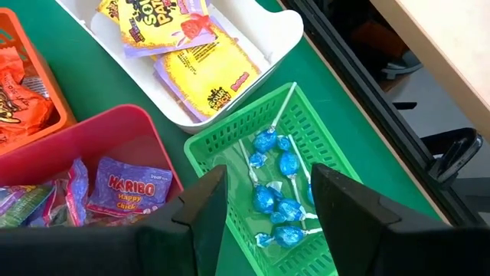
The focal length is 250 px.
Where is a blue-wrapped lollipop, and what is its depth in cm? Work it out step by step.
Pixel: (288, 236)
Opposite edges: (288, 226), (288, 248)
Span in pixels = 248 - 226 = 22 px
Physical span ≈ 1.9 cm
Depth = focal length * physical span / span in pixels = 250 * 1.9 / 22 = 21.6 cm
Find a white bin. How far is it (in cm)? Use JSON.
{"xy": [272, 30], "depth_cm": 23.0}
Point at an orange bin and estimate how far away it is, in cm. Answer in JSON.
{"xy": [14, 38], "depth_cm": 21.4}
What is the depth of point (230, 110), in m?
0.211
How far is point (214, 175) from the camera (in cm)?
9.3
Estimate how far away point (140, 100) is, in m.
0.258
